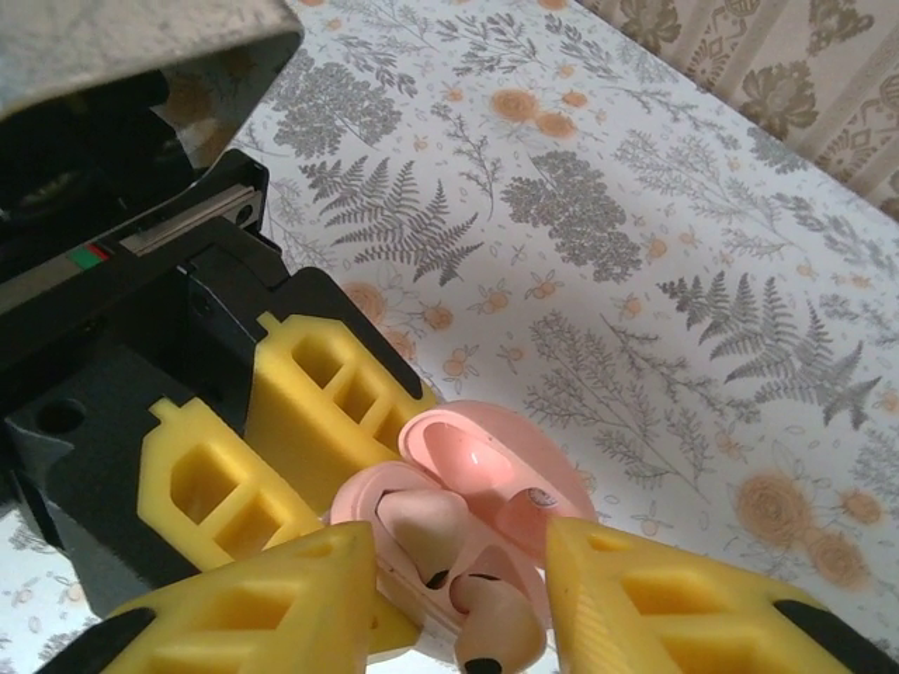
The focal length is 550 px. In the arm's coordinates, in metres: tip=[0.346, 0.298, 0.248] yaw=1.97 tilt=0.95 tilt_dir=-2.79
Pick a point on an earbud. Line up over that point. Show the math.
Earbud: pixel (426, 520)
Where the gripper would land: (459, 548)
Gap right in the image: about -0.006 m
Gap up in the image: about 0.005 m
Image right, in the arm's axes = (cos(yaw), sin(yaw)) = (cos(1.97), sin(1.97)) = (-0.389, 0.921)
Image up, in the arm's axes = (-sin(yaw), cos(yaw)) = (-0.921, -0.389)
Move = gap right * image right + gap up * image up = -0.006 * (-0.389, 0.921) + 0.005 * (-0.921, -0.389) = (-0.002, -0.007) m
Goal = tip + move = (0.346, 0.298) + (-0.002, -0.007) = (0.344, 0.291) m
Distance to move = sqrt((-0.002)^2 + (-0.007)^2) = 0.007 m
Lined up before moving (within 0.02 m)? 0.007 < 0.02, so yes
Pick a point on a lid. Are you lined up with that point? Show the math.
Lid: pixel (482, 450)
Where the gripper would land: (459, 548)
Gap right in the image: about 0.006 m
Gap up in the image: about 0.018 m
Image right, in the arm's axes = (cos(yaw), sin(yaw)) = (cos(1.97), sin(1.97)) = (-0.389, 0.921)
Image up, in the arm's axes = (-sin(yaw), cos(yaw)) = (-0.921, -0.389)
Move = gap right * image right + gap up * image up = 0.006 * (-0.389, 0.921) + 0.018 * (-0.921, -0.389) = (-0.019, -0.001) m
Goal = tip + move = (0.346, 0.298) + (-0.019, -0.001) = (0.327, 0.297) m
Distance to move = sqrt((-0.019)^2 + (-0.001)^2) = 0.019 m
Lined up (within 0.02 m)? 0.019 < 0.02, so yes
